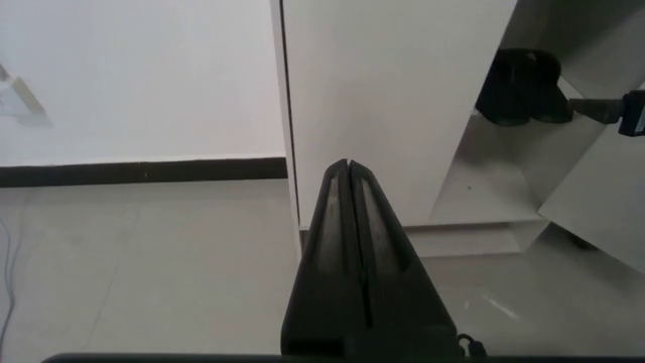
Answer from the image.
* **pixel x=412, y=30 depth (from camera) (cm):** 31
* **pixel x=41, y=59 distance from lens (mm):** 541
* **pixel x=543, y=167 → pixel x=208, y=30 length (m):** 0.62
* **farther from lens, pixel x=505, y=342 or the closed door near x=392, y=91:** pixel x=505, y=342
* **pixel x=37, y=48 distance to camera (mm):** 529
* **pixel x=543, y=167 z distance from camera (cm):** 58
